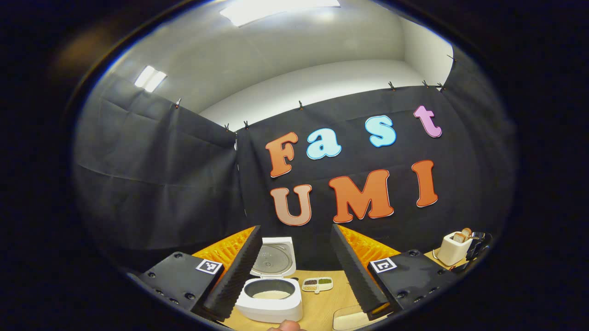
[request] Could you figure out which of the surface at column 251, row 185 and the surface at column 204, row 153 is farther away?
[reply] The surface at column 251, row 185
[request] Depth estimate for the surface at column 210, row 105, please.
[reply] Around 7.1 ft
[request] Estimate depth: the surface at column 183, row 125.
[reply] Around 2.7 ft
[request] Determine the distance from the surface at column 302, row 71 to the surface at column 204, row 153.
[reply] Around 5.6 ft
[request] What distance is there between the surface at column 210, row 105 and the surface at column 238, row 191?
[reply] Around 6.9 ft
